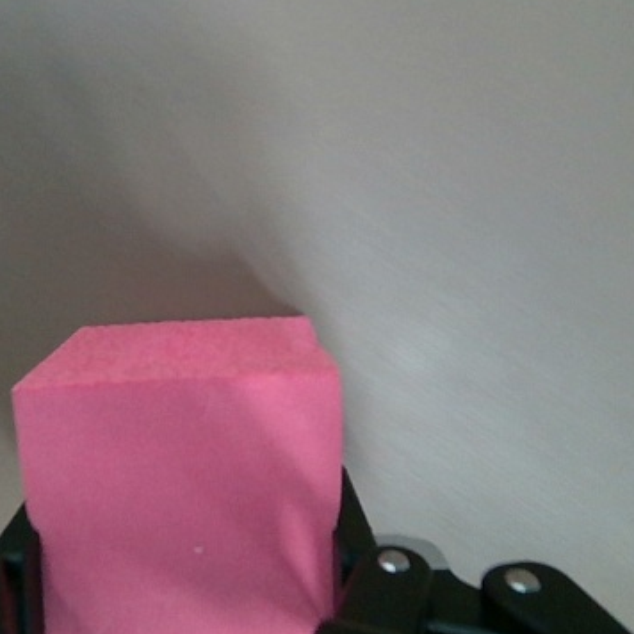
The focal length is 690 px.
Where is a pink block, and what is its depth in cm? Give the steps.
Location: (180, 444)
Edges: (28, 502), (339, 490)
Size in pixels = √((339 - 28)² + (502 - 490)²) = 311 px
Actual size ≈ 5.5 cm
Depth = focal length × actual size / size in pixels = 690 × 5.5 / 311 = 12.2 cm
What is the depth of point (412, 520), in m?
0.188
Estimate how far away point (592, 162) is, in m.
0.182
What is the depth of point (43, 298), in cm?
18.1
